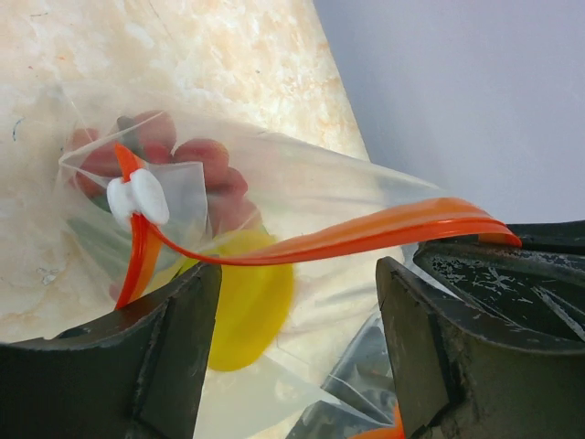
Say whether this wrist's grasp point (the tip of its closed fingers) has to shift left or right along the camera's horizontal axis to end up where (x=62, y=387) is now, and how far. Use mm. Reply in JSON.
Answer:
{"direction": "left", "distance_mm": 37}

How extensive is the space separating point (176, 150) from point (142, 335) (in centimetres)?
26.6

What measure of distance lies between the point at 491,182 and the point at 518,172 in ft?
0.13

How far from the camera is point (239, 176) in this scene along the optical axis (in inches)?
14.47

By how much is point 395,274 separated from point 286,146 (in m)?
0.33

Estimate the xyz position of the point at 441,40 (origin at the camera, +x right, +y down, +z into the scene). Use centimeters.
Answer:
(19.9, -24.9, 49.1)

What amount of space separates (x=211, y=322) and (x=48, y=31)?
257 mm

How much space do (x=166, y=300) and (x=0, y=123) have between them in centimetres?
22.0

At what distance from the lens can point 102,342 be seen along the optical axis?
0.06 m

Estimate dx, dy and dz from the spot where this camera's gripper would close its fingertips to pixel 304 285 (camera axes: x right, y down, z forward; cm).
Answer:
(0.8, 5.8, 27.3)

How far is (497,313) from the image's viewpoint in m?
0.12

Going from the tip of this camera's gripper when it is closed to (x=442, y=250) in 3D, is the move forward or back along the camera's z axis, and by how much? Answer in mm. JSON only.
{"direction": "back", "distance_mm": 32}

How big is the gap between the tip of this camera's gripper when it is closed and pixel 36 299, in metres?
0.19

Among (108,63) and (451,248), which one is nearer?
(451,248)

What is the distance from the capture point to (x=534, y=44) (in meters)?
0.44

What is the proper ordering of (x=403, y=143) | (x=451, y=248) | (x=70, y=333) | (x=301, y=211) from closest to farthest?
(x=70, y=333)
(x=451, y=248)
(x=301, y=211)
(x=403, y=143)

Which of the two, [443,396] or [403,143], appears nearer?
[443,396]

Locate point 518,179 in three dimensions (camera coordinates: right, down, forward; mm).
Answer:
(324, -59, 517)

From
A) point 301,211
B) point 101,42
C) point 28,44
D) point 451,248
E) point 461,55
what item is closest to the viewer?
point 451,248

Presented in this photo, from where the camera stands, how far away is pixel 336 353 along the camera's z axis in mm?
453

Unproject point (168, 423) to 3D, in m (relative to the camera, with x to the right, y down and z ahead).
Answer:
(-0.033, 0.052, 0.091)

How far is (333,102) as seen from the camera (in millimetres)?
512

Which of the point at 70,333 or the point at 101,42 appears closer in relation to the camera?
the point at 70,333

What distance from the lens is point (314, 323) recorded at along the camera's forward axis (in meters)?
0.43

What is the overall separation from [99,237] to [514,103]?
0.52 m

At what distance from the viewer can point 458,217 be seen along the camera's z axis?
4.25 inches

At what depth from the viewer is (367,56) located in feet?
1.82
